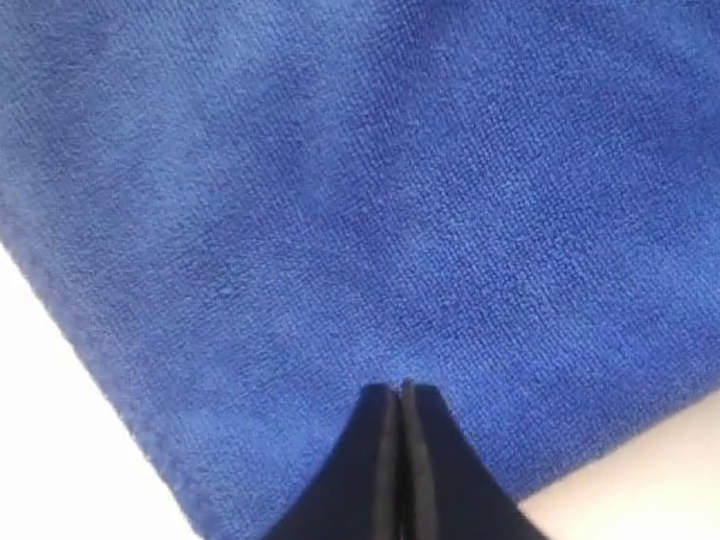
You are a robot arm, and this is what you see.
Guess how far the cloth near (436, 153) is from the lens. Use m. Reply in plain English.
The cloth near (436, 153) appears at a camera distance of 0.141 m.
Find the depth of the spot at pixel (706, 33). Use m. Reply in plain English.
The spot at pixel (706, 33) sits 0.140 m from the camera.
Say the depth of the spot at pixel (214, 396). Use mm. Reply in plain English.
From where the picture was taken, the spot at pixel (214, 396) is about 151 mm away.
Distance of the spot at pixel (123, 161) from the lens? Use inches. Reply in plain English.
The estimated depth of the spot at pixel (123, 161) from the camera is 5.6 in.
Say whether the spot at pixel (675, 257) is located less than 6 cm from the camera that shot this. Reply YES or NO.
NO.
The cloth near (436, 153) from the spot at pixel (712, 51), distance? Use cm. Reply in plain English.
The Euclidean distance from the cloth near (436, 153) to the spot at pixel (712, 51) measures 6.1 cm.
